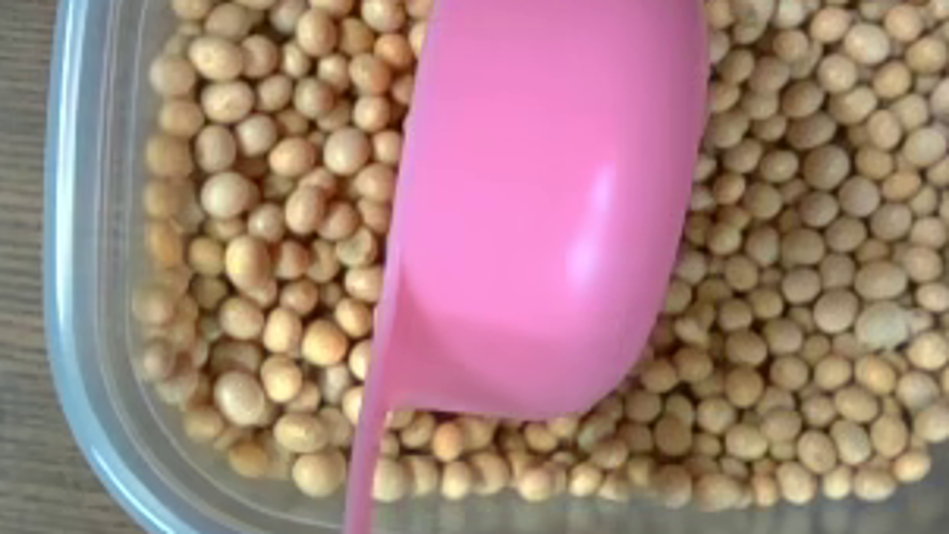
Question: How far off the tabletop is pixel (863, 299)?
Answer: Approximately 2.8 cm.

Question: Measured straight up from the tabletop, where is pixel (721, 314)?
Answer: Approximately 2.8 cm.

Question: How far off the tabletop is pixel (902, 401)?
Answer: Approximately 3.4 cm.

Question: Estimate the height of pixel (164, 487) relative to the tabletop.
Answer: Approximately 7.2 cm.

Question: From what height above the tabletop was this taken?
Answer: Approximately 20.8 cm.

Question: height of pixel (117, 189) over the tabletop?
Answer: Approximately 6.8 cm.

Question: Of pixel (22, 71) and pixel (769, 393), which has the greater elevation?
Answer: Pixel (769, 393).

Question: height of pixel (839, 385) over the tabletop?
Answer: Approximately 3.4 cm.

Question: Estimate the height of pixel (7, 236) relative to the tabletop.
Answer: Approximately 0.0 cm.

